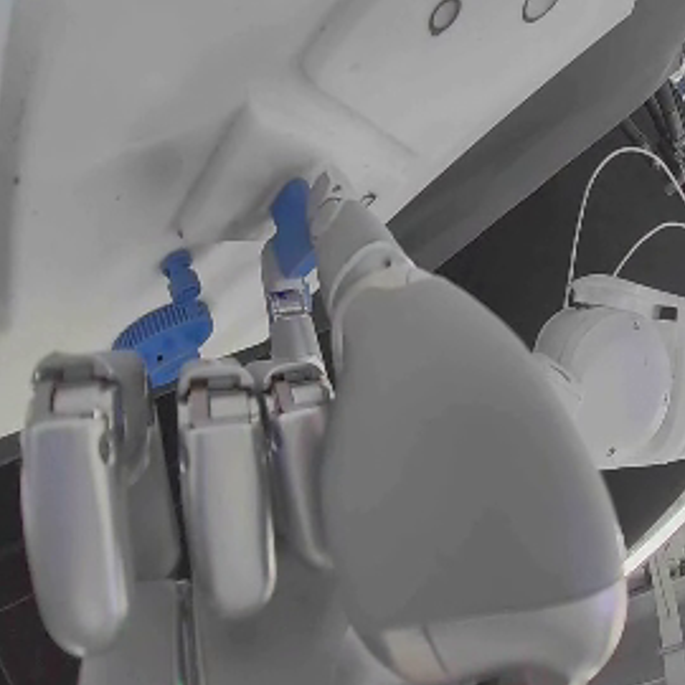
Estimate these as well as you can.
> The blue gear at (166,341) is less than 0.3 m from camera, true? Write 1 for yes and 0 for no.
1
> What's the depth to point (460,156)?
0.222 m
> Distance of point (490,145) from the lens?
0.232 m
> Guess how far point (653,478) is from the lens.
0.814 m
> Camera distance of point (178,260)?
0.137 m
> Between point (554,95) and point (216,125), which is at greater depth?
point (554,95)
> Quick check: how far is point (178,260) from the blue gear at (166,341)?
0.050 m
> camera to point (424,186) distance pls
0.239 m
